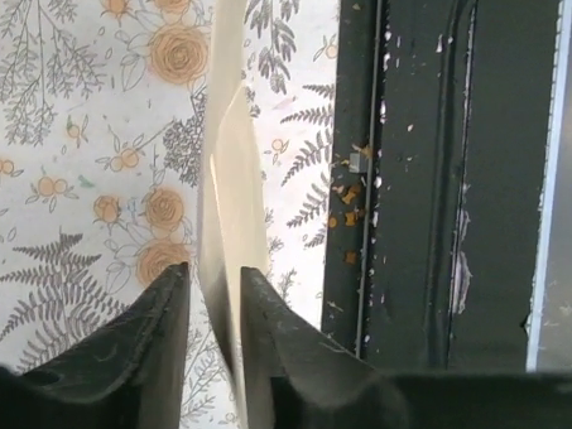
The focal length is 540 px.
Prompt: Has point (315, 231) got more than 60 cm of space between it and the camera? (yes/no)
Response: no

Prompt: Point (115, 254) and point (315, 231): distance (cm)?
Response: 14.1 cm

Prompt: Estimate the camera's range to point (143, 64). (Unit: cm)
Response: 35.7 cm

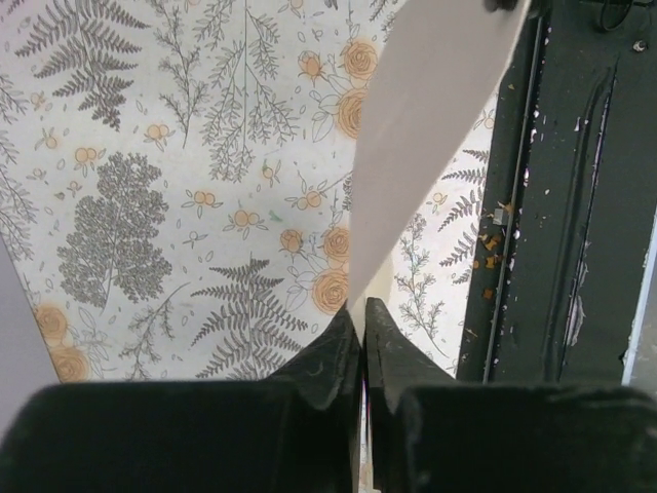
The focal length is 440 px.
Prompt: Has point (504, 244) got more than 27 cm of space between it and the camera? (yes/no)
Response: yes

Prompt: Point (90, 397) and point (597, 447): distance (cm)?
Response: 3.7 cm

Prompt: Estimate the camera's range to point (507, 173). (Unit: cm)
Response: 36.1 cm

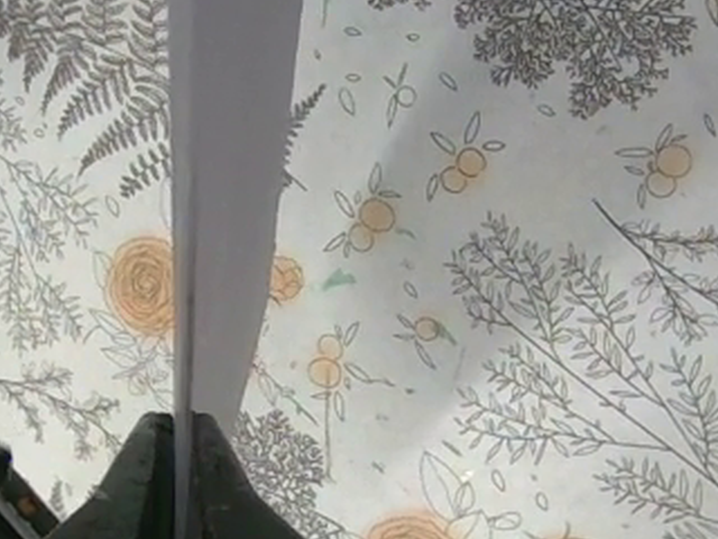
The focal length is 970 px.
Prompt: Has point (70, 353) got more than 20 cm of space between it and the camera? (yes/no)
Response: yes

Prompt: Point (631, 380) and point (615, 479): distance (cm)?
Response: 3.3 cm

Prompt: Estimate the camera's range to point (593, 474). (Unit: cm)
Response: 33.5 cm

